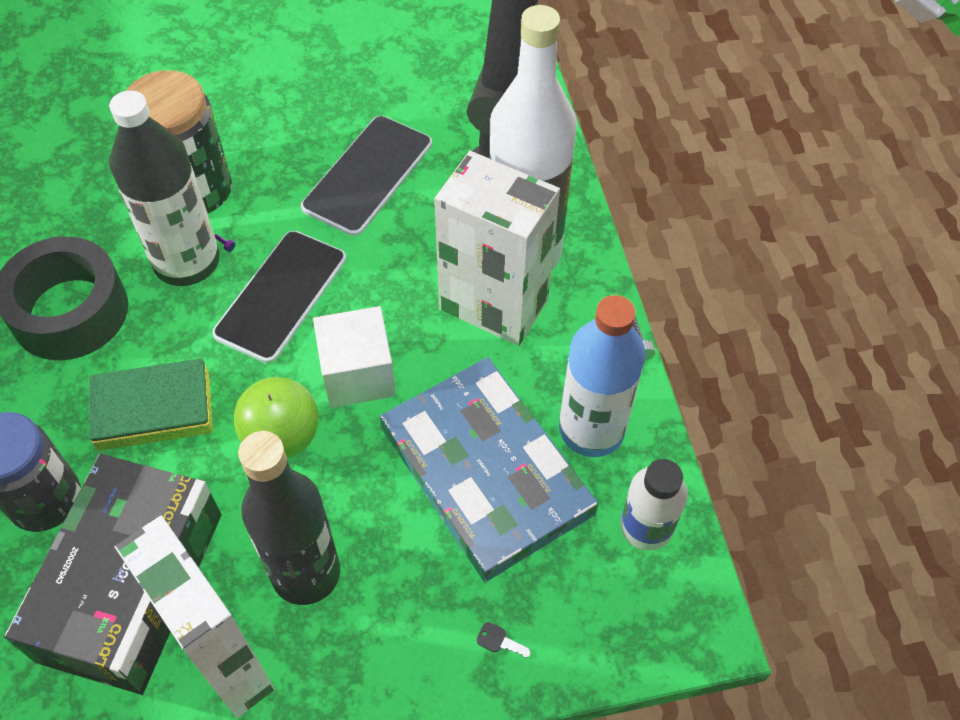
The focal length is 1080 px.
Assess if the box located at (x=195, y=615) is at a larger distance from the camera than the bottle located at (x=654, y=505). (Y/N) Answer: N
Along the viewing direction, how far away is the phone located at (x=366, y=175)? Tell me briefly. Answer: From the lens, the phone located at (x=366, y=175) is about 1151 mm away.
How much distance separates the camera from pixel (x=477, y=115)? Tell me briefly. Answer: Pixel (x=477, y=115) is at a depth of 1034 mm.
